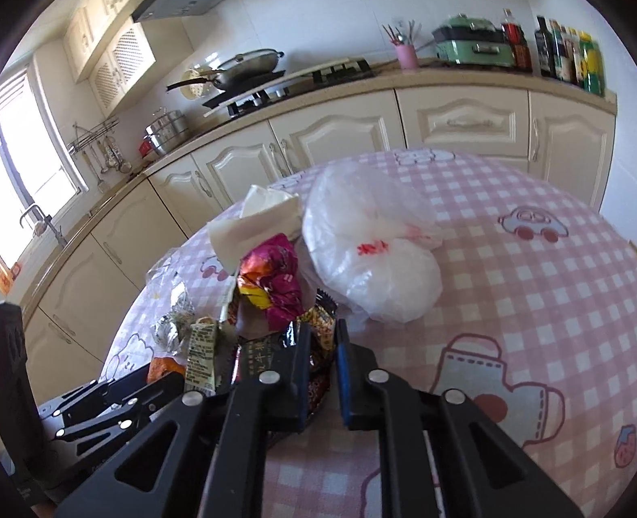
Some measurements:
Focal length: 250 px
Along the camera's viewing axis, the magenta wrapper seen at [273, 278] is 16.5 centimetres out.
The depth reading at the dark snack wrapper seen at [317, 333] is 12.2 centimetres.
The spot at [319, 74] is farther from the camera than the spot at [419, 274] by 67.7 centimetres.
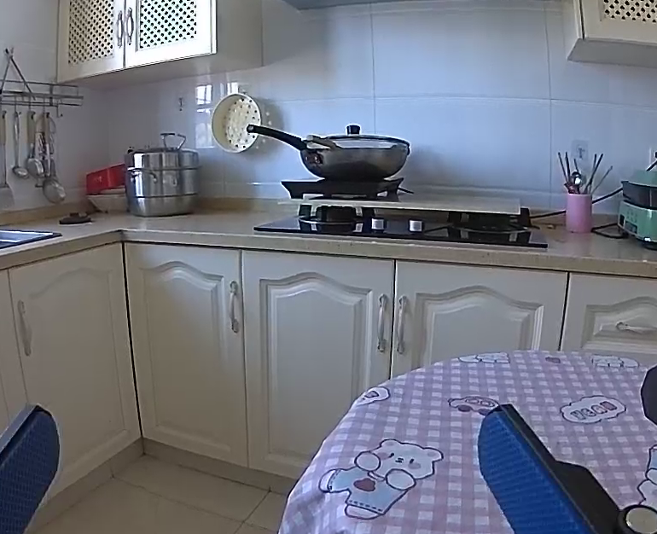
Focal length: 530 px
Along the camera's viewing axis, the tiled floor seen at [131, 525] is 128.0 centimetres out.
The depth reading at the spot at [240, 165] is 193.9 centimetres.
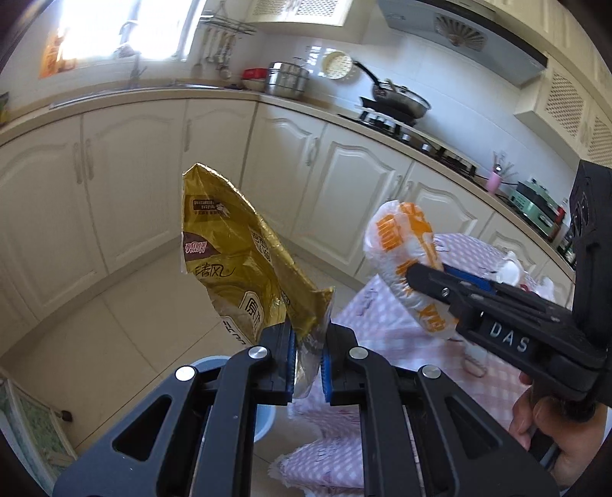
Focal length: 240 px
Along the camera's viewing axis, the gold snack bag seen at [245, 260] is 11.0 centimetres out.
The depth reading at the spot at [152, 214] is 85.1 centimetres.
